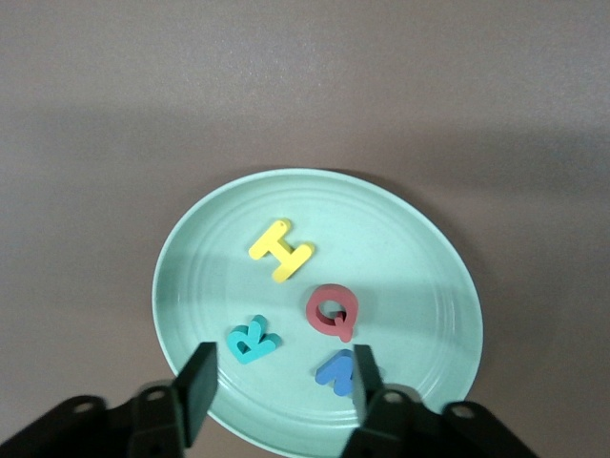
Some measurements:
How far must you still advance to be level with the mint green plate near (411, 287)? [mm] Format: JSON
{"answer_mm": 60}
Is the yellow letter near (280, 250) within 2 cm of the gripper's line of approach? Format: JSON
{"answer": false}
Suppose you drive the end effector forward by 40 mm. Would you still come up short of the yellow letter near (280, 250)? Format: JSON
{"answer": true}
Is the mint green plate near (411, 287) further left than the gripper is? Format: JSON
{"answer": false}
